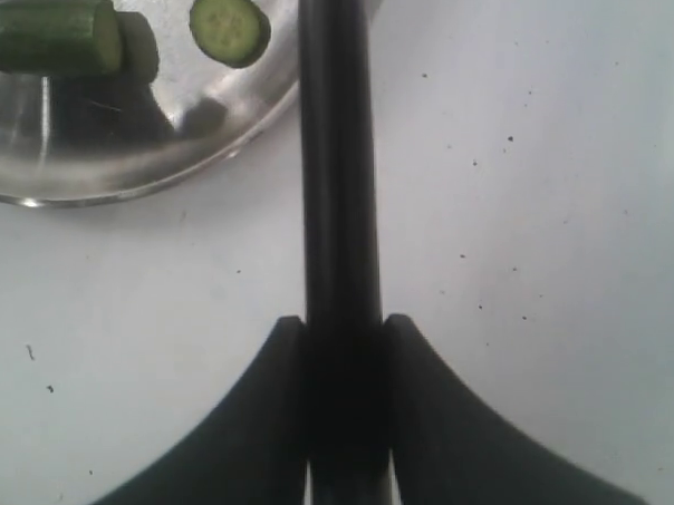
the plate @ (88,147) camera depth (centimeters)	24
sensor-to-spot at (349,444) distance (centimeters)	10
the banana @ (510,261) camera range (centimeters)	Not in frame
